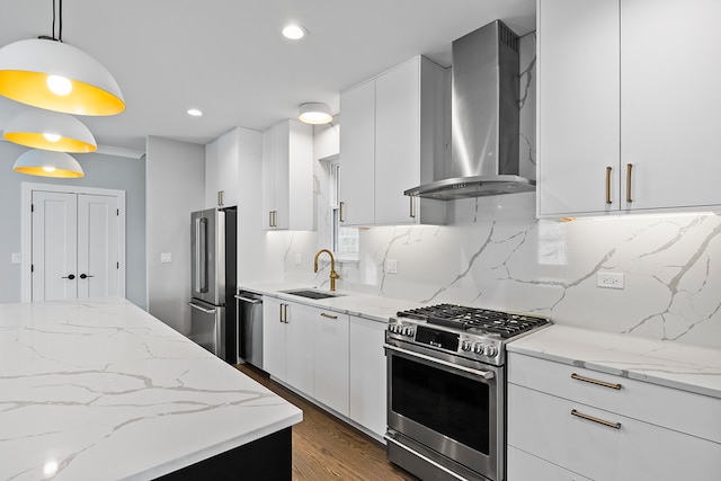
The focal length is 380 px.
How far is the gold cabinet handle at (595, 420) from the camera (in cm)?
145.5
